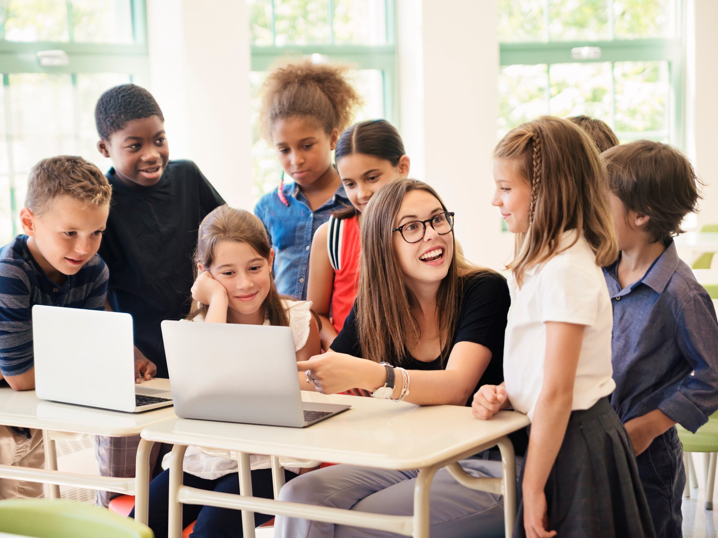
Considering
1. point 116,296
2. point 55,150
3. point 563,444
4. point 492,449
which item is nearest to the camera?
point 563,444

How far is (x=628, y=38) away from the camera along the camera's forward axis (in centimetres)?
571

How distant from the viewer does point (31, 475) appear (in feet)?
5.84

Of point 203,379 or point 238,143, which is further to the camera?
point 238,143

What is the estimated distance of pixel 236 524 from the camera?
185 centimetres

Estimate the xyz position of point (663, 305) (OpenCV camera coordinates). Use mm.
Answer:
(660, 79, 1650)

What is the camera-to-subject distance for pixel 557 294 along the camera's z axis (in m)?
1.39

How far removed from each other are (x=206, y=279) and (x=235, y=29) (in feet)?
9.22

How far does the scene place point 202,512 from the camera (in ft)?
6.17

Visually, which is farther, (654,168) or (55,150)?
(55,150)

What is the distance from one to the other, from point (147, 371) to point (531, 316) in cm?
114

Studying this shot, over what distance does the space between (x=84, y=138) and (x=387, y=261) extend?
3161 millimetres

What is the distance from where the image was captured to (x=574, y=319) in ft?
4.47

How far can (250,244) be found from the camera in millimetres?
2061

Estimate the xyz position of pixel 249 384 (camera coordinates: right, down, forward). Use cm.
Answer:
(-21, 22, 148)

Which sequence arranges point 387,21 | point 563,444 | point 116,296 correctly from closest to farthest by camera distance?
point 563,444 → point 116,296 → point 387,21

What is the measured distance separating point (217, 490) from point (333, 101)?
4.53ft

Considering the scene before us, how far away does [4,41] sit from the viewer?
409 cm

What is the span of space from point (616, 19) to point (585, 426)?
499cm

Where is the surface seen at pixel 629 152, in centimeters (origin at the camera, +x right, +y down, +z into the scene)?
(60, -26, 170)

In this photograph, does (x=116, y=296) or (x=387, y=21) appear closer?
(x=116, y=296)

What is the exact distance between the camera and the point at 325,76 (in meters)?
2.72

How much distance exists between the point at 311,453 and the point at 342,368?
264mm
